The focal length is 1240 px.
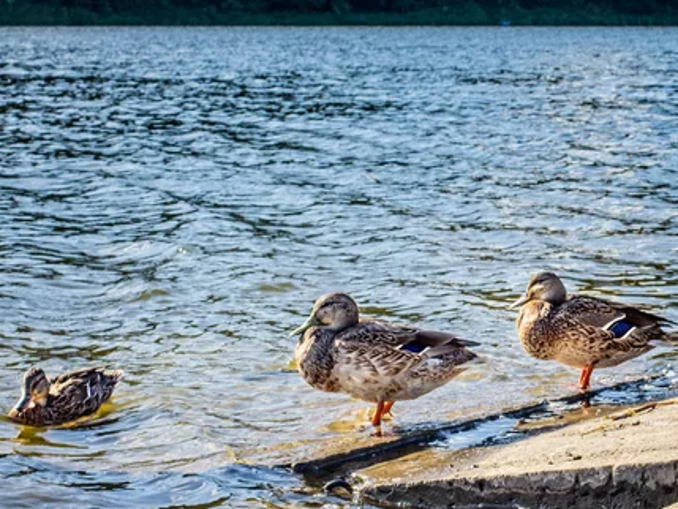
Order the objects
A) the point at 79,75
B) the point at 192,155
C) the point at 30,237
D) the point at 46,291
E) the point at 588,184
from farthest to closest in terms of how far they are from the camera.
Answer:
the point at 79,75, the point at 192,155, the point at 588,184, the point at 30,237, the point at 46,291

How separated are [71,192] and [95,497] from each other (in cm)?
1463

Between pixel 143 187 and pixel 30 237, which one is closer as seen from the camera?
pixel 30 237

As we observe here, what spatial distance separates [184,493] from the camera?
8.01m

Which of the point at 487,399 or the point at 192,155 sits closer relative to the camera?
the point at 487,399

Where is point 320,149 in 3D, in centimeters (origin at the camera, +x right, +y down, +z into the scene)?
(-42, -234, 2779)

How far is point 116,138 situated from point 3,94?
1225 centimetres

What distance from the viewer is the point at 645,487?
22.5ft

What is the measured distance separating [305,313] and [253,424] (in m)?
3.66

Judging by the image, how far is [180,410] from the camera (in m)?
9.96

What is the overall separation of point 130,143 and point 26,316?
16278mm

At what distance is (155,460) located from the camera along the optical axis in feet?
28.8

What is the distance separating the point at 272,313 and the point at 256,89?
31.4 metres

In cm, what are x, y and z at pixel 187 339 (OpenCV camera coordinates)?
(-150, 84, 1224)

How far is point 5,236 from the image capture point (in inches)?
699

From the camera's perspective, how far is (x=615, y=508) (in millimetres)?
6892

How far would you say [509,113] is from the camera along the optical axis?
35776 mm

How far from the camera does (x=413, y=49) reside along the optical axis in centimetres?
7361

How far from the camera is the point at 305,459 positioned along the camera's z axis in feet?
27.7

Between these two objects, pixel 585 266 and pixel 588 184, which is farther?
pixel 588 184

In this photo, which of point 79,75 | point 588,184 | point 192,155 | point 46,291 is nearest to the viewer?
point 46,291

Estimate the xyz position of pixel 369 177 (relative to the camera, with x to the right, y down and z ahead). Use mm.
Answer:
(564, -1442, 23461)

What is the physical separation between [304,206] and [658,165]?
8359 millimetres
